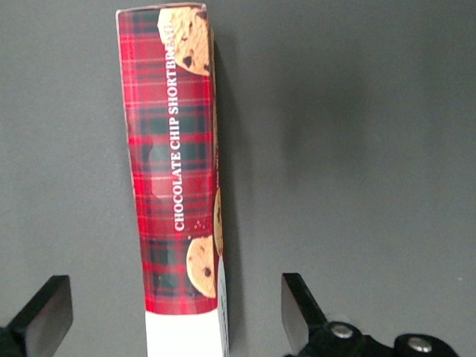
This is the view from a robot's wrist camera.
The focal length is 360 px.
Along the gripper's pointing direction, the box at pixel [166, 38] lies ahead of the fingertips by 0.4 inches.
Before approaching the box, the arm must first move 0.1 inches left and 4.1 inches up.
